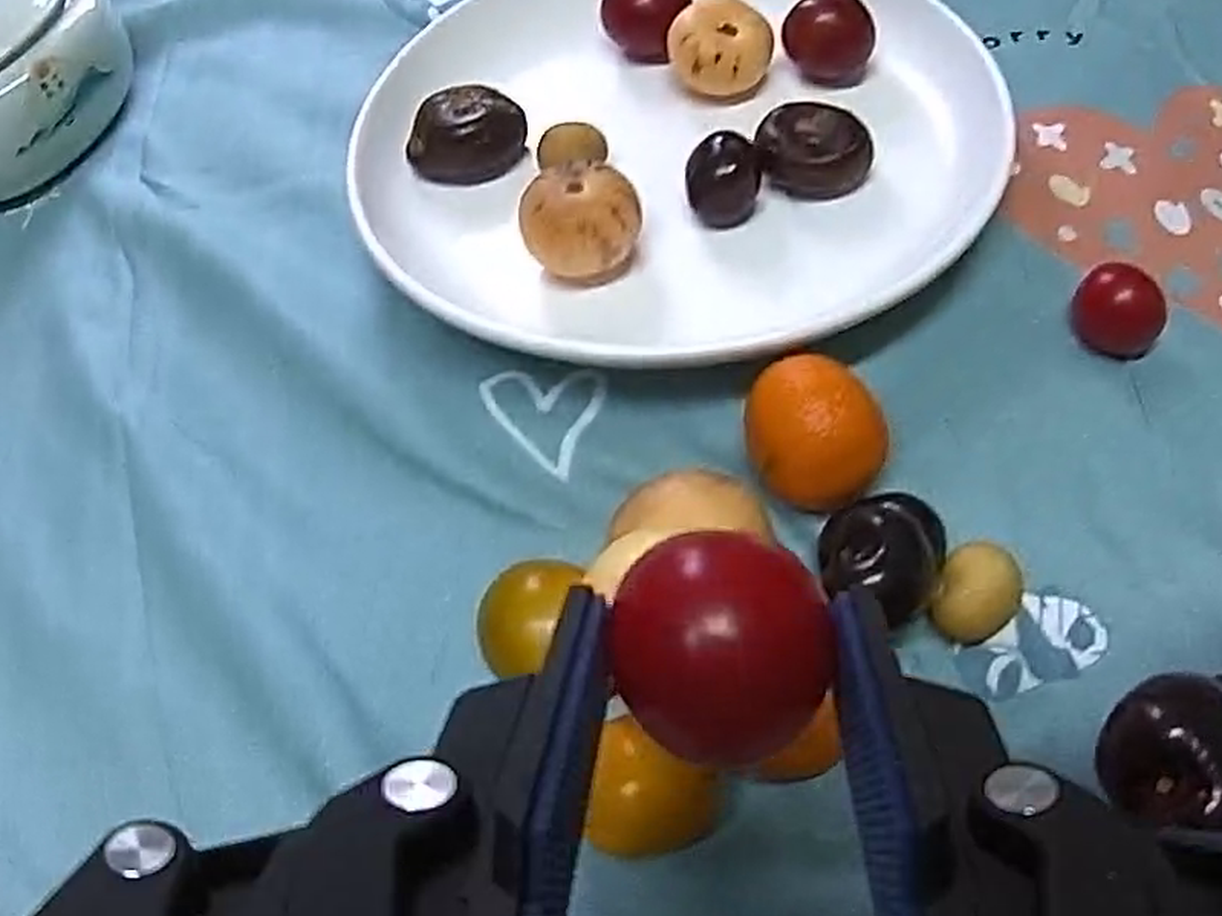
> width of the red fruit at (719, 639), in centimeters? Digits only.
2.9
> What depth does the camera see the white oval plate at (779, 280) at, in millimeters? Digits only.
322
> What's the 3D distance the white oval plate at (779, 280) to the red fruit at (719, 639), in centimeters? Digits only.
22.5
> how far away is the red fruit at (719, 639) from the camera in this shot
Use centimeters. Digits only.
10.6
